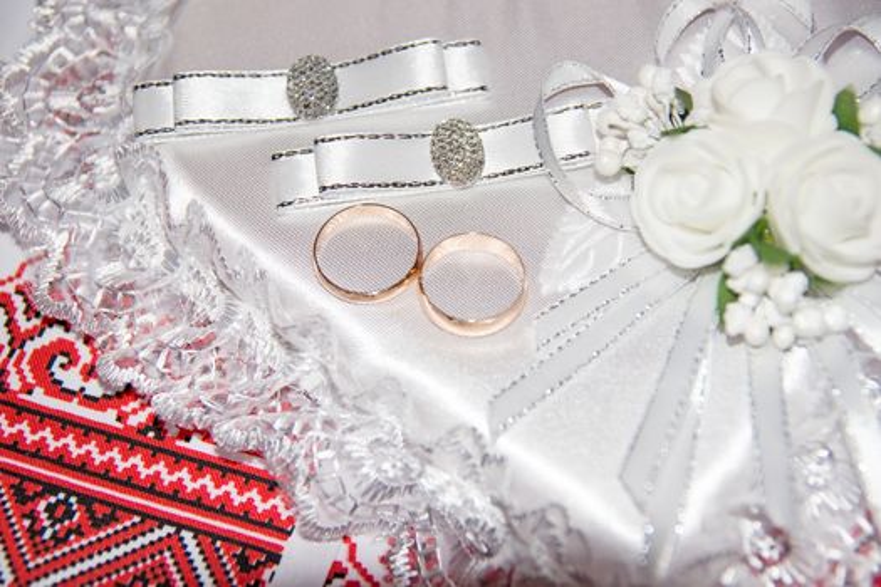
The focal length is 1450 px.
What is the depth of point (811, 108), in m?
0.25
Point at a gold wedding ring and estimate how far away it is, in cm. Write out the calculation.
Pixel: (348, 223)
Edges: (312, 254), (422, 245)
Size in pixels = √((422 - 312)² + (254 - 245)²) = 110 px
Actual size ≈ 2.1 cm
Depth = focal length · actual size / size in pixels = 1450 · 2.1 / 110 = 27.7 cm
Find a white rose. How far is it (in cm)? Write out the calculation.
Pixel: (697, 197)
Edges: (663, 257), (730, 135)
Size in pixels = √((730 - 663)² + (257 - 135)²) = 139 px
Actual size ≈ 2.4 cm
Depth = focal length · actual size / size in pixels = 1450 · 2.4 / 139 = 25.0 cm
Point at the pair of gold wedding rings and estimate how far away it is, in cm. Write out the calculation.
Pixel: (422, 269)
Edges: (316, 235), (524, 301)
Size in pixels = √((524 - 316)² + (301 - 235)²) = 218 px
Actual size ≈ 4.2 cm
Depth = focal length · actual size / size in pixels = 1450 · 4.2 / 218 = 27.9 cm
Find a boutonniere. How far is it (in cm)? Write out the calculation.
Pixel: (754, 187)
Edges: (650, 66), (848, 324)
Size in pixels = √((848 - 650)² + (324 - 66)²) = 325 px
Actual size ≈ 5.6 cm
Depth = focal length · actual size / size in pixels = 1450 · 5.6 / 325 = 25.0 cm
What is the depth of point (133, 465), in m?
0.31
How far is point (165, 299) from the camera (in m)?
0.30
